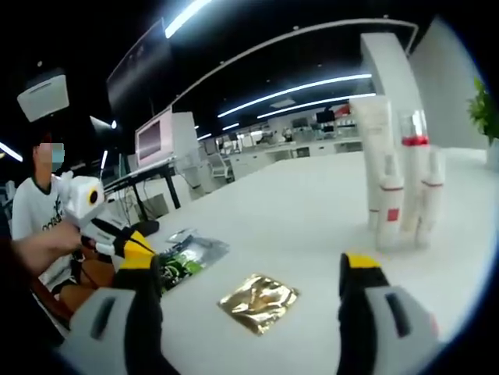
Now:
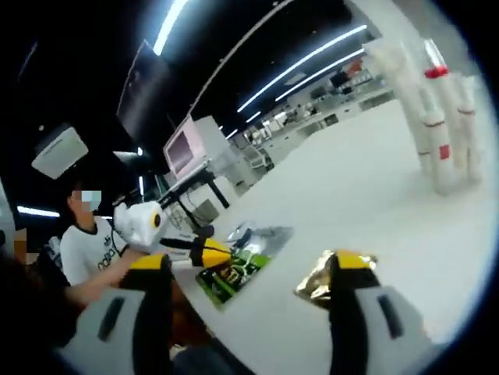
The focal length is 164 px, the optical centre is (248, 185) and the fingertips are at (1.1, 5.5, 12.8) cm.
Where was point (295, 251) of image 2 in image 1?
[227, 268]
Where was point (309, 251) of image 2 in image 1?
[238, 271]
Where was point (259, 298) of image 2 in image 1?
[186, 301]
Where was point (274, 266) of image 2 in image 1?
[205, 275]
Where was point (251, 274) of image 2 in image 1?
[183, 278]
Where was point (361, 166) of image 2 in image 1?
[312, 204]
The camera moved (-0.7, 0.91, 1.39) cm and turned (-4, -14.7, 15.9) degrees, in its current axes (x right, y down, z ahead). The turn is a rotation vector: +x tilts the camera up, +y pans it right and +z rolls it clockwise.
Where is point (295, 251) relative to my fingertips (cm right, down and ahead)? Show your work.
In image 1: (227, 268)
Lens distortion: small
Corrected for the turn = (227, 268) rotated by (4, 14.7, -15.9) degrees = (291, 252)
Shift in x = 291 - 295 = -4 px, too small to triangulate
Estimated depth: about 18.8 cm
Right of the camera: about 5.9 cm
Down from the camera: about 8.3 cm
From the fingertips = (right, down, depth) - fingertips = (5.9, 8.3, 18.8) - (1.1, 5.5, 12.8) = (4.8, 2.8, 6.0) cm
Would closing now pinch that exact spot? no
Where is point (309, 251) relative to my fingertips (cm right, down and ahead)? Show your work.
In image 1: (238, 271)
Lens distortion: too large to triangulate
Estimated depth: about 17.3 cm
Right of the camera: about 7.1 cm
Down from the camera: about 7.8 cm
From the fingertips = (right, down, depth) - fingertips = (7.1, 7.8, 17.3) - (1.1, 5.5, 12.8) = (6.0, 2.3, 4.5) cm
Would closing now pinch that exact spot? no
